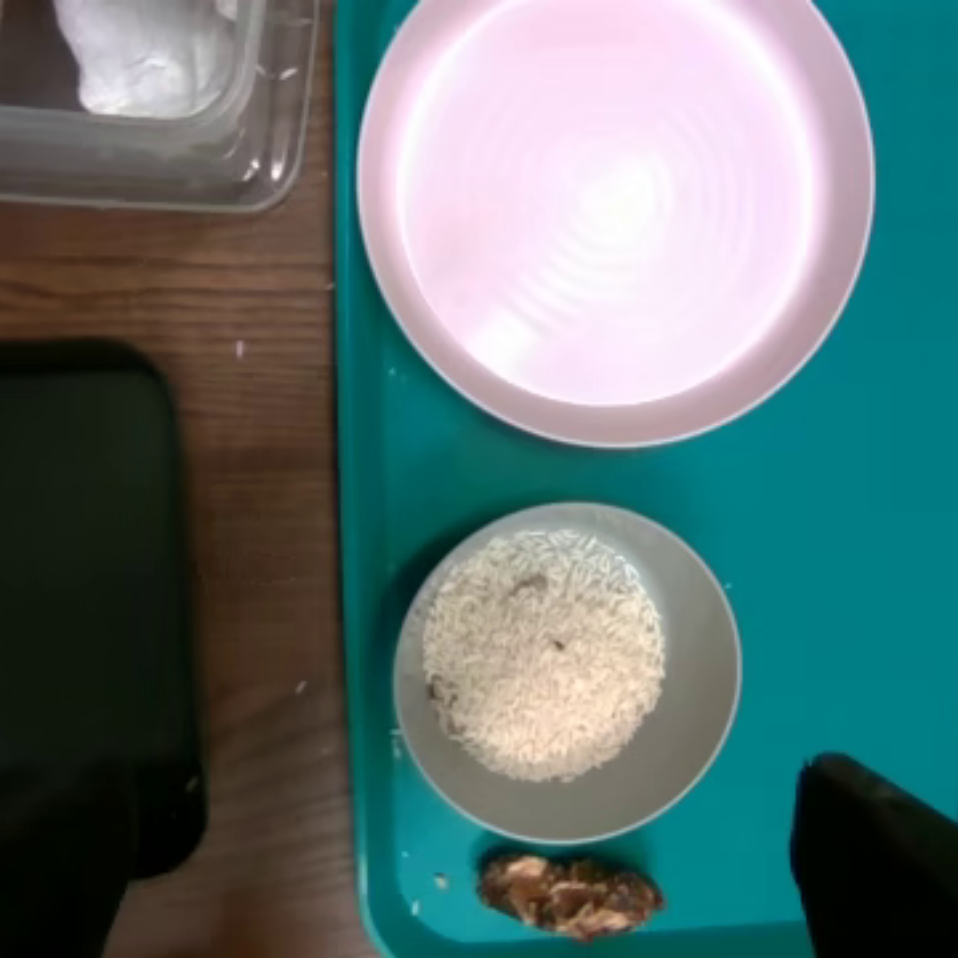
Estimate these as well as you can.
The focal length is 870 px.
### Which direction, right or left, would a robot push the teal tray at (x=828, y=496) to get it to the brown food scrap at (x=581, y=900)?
left

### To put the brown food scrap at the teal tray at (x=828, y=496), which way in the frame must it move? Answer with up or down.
up

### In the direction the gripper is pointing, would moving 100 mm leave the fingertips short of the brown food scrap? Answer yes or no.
yes

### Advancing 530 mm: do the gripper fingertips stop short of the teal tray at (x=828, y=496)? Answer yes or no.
no

